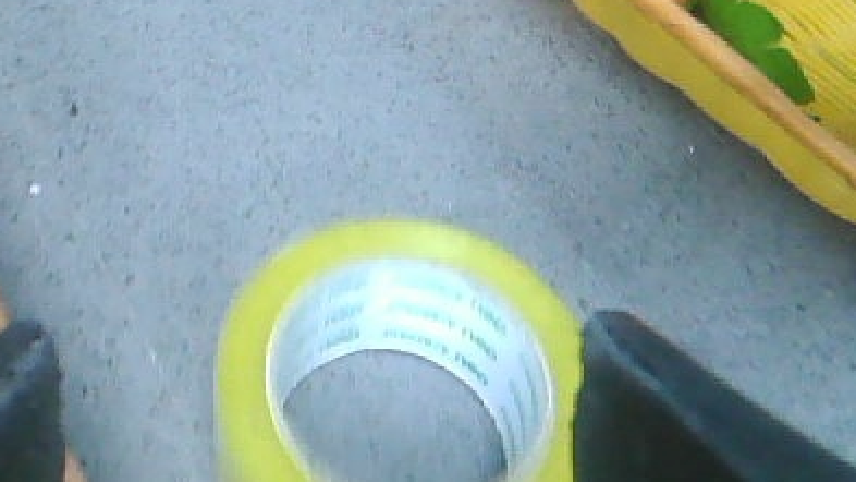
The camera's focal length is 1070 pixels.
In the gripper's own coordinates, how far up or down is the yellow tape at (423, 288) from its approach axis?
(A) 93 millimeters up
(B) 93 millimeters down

(B)

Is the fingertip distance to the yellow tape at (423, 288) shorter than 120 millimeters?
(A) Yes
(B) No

(B)

